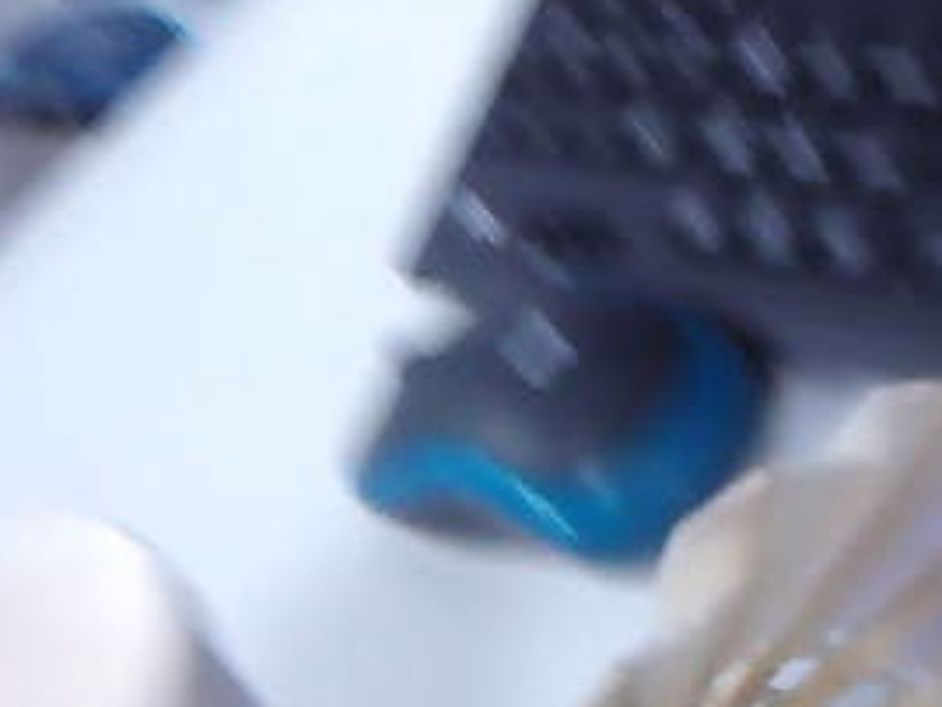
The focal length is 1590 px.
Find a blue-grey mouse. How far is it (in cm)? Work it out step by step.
Pixel: (576, 414)
Endpoints: (541, 537), (588, 292)
Apparent size = sqrt((588 - 541)^2 + (537 - 292)^2) = 249 px
Actual size ≈ 4.8 cm
Distance = focal length * actual size / apparent size = 1590 * 4.8 / 249 = 30.7 cm
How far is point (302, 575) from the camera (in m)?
0.354
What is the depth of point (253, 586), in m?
0.361
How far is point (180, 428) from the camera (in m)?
0.418
